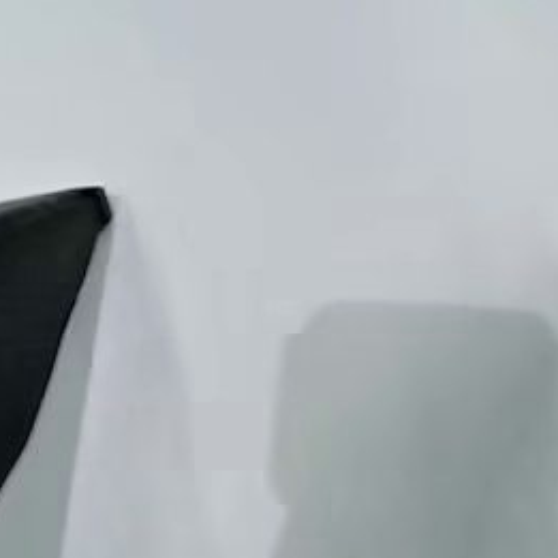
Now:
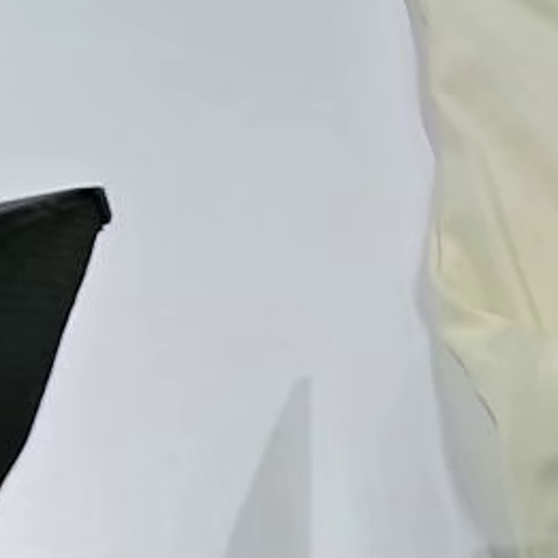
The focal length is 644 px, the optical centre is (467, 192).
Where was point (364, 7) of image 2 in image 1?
out of view
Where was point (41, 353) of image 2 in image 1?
on the gripper
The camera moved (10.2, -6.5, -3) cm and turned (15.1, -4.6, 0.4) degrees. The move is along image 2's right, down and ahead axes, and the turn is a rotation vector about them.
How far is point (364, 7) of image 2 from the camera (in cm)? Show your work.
Match in image 1: out of view, so can't triangulate
Depth by eye ≈ 27.2 cm
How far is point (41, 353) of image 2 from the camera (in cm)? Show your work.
Match in image 1: it moves with the camera, so can't triangulate
Depth by eye ≈ 8.5 cm
